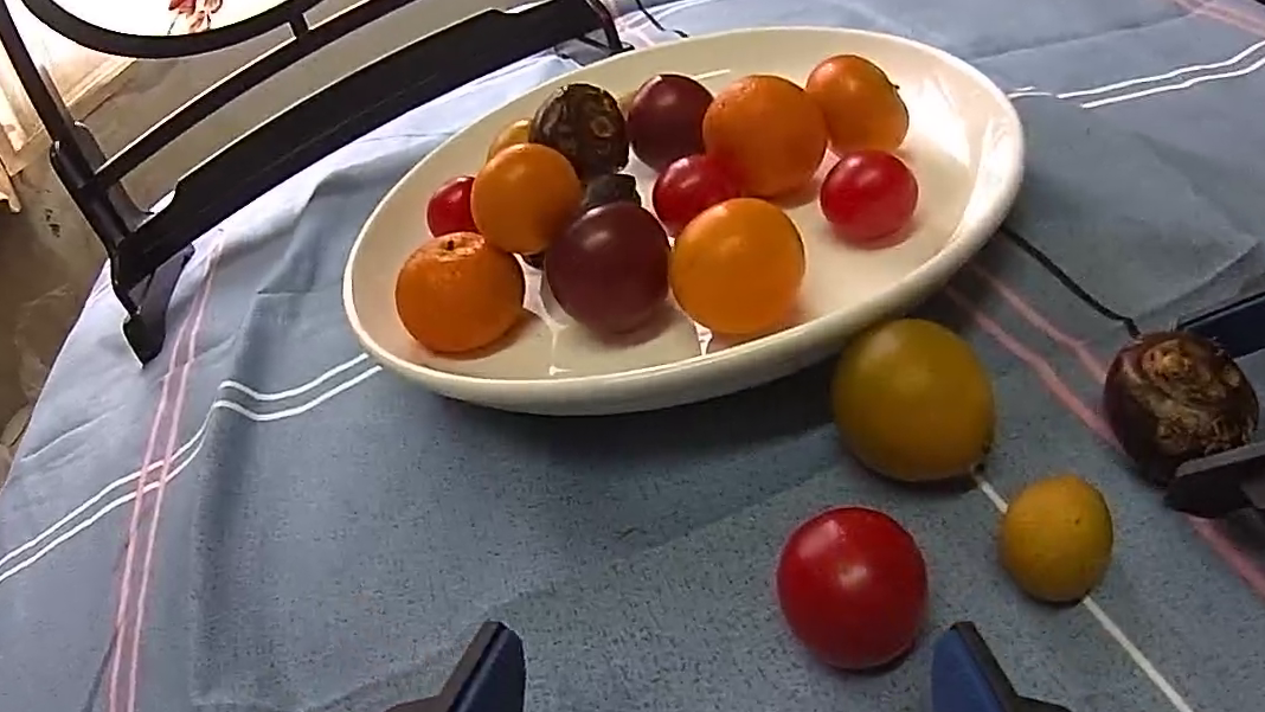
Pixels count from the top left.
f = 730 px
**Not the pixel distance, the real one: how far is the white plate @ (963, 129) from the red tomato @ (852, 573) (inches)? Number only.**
7.5

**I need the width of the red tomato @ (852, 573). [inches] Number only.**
1.1

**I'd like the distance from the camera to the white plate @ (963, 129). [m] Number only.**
0.243

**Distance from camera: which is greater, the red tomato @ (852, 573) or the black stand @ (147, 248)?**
black stand

